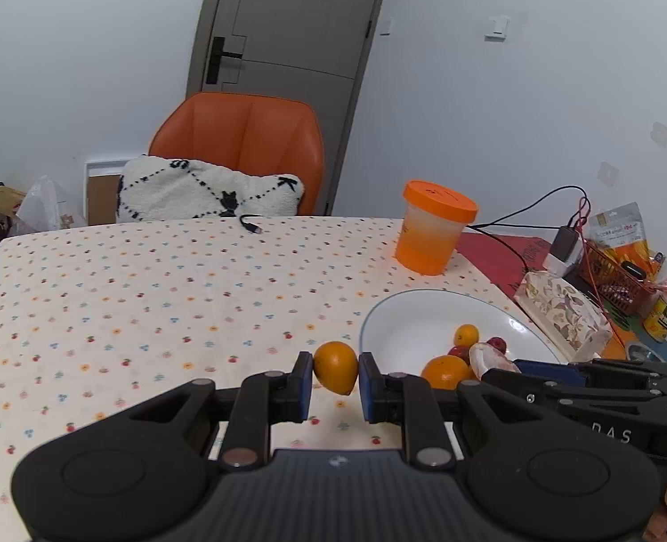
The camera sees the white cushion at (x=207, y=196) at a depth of 73.2 cm.
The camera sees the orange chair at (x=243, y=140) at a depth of 84.2 cm.
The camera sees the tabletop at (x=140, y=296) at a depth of 28.2 cm.
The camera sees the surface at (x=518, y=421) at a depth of 7.3 cm.
